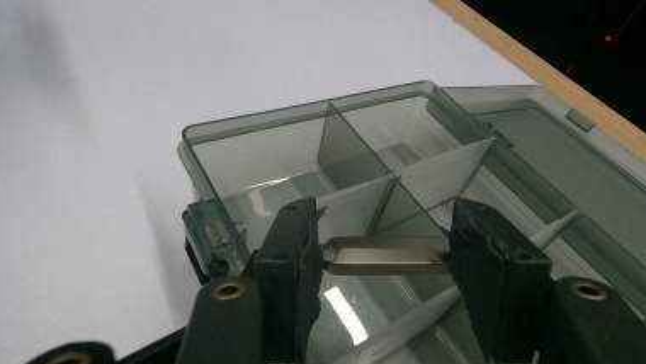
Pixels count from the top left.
Check the length of the short metal bar near (357,255). -> 0.031 m end to end.
what depth is the short metal bar near (357,255) at -> Roughly 0.089 m.
